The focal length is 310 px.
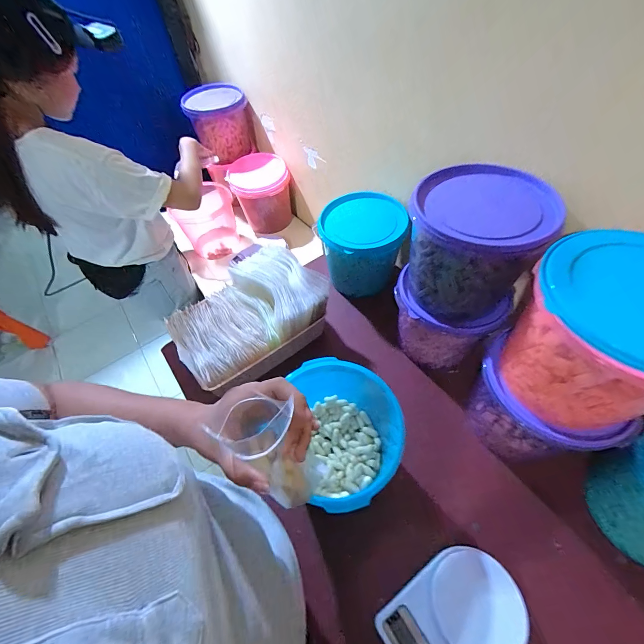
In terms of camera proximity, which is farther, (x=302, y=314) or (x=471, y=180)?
(x=302, y=314)

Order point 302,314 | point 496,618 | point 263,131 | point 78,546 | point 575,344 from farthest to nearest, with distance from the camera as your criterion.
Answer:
point 263,131 > point 302,314 > point 496,618 > point 575,344 > point 78,546

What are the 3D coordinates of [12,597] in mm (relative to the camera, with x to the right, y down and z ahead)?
(-143, 128, 144)

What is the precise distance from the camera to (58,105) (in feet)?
2.215

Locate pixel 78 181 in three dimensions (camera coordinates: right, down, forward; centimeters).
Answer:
(-52.0, -30.0, 66.4)

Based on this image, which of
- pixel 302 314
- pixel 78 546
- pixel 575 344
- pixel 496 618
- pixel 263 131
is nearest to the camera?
pixel 78 546

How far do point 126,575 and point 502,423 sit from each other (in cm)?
56.6

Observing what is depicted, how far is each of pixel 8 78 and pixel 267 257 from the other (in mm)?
611

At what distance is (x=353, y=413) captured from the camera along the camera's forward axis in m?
0.605

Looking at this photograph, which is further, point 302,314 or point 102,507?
point 302,314

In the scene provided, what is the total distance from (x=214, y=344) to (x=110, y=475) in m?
0.479

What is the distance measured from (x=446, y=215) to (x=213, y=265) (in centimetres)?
90.3

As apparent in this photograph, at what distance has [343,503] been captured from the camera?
0.408 metres

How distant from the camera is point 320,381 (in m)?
0.550

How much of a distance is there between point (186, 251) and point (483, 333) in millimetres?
1013

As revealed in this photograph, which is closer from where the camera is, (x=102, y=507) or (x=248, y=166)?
(x=102, y=507)

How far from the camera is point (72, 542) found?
0.167 meters

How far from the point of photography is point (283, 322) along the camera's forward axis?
0.651 meters

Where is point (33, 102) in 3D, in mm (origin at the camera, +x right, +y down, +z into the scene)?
(-616, -469, 663)

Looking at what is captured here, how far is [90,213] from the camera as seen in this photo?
714mm

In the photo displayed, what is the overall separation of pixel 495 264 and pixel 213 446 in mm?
423

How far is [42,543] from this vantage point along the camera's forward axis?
0.160 m

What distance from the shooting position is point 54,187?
663 millimetres
